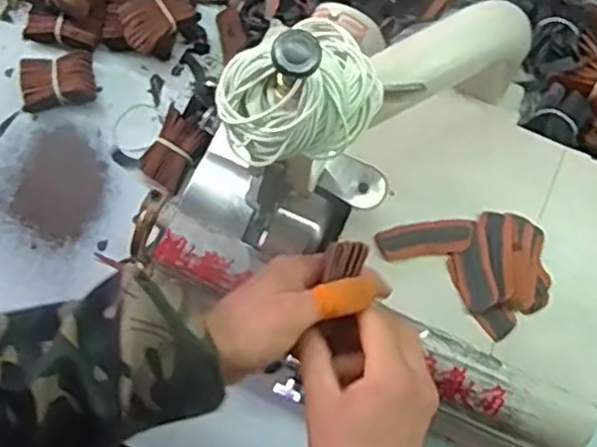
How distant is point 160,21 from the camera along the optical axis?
2.159 feet

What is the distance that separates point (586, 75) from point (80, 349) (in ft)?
1.620

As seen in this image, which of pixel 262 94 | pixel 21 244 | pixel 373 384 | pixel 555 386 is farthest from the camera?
pixel 21 244

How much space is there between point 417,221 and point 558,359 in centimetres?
14.2

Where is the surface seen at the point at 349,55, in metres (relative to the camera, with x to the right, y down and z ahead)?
(0.026, -0.086, 0.367)

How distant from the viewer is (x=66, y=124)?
2.268 ft

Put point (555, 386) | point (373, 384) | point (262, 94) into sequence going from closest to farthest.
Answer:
point (262, 94) < point (373, 384) < point (555, 386)

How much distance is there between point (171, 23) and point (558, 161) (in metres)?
0.363

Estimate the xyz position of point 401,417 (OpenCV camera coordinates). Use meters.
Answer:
(0.057, 0.106, 0.398)

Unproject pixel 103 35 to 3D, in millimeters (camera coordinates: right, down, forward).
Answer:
(-186, -180, 692)

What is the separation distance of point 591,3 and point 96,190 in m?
0.497

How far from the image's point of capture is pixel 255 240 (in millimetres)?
533

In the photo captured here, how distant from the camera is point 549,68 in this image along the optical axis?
653mm

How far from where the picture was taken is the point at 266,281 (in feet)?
1.464

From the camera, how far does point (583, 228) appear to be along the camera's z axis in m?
0.545

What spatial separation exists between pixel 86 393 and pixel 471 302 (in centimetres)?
27.0

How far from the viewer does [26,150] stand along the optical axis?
68.6cm

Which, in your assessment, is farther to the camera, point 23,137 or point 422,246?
point 23,137

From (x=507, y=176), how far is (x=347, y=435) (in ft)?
0.815

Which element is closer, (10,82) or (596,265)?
(596,265)

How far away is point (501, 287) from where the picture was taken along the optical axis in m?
0.518

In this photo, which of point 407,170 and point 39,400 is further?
point 407,170

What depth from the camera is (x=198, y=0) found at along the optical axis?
0.722 metres
